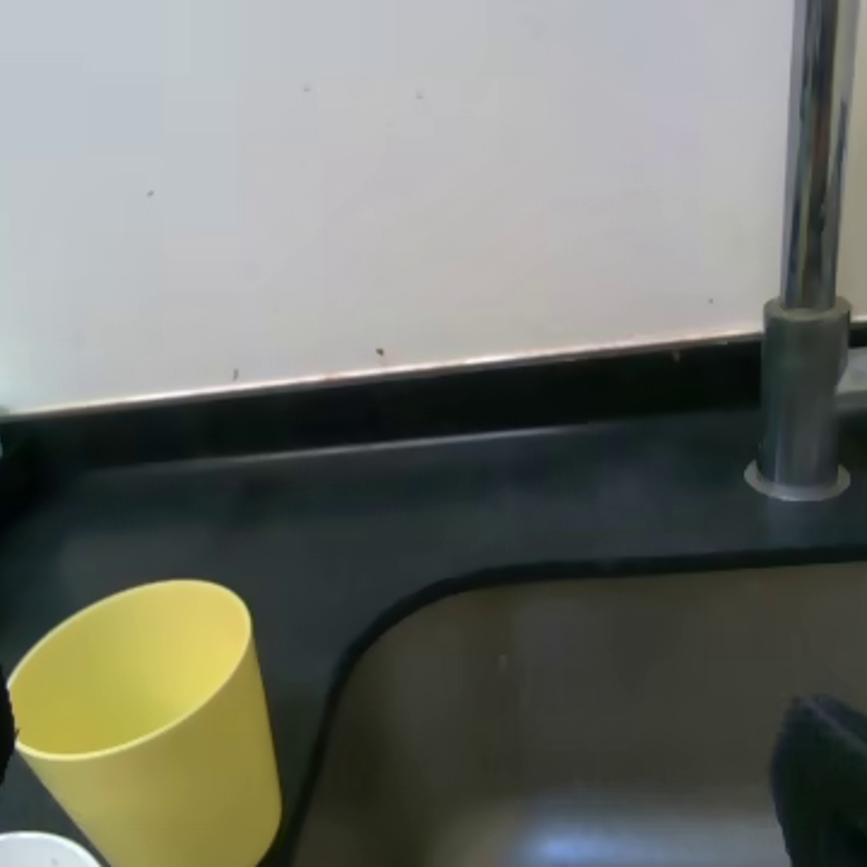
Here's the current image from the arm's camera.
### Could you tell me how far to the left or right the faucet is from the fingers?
Right by 19.7cm.

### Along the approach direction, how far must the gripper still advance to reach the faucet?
Roughly 26.7cm.

